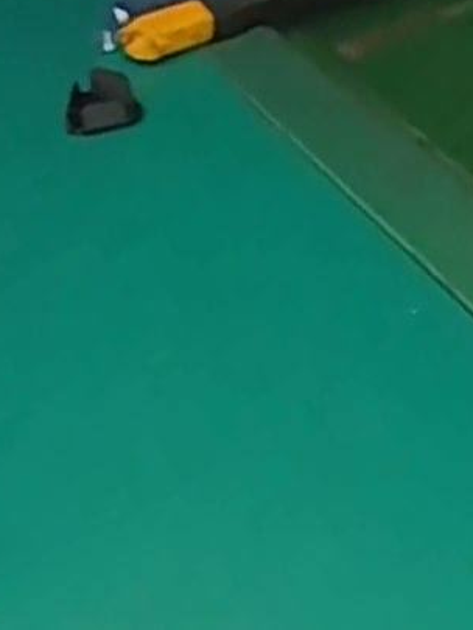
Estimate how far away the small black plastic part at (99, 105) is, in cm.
54.6
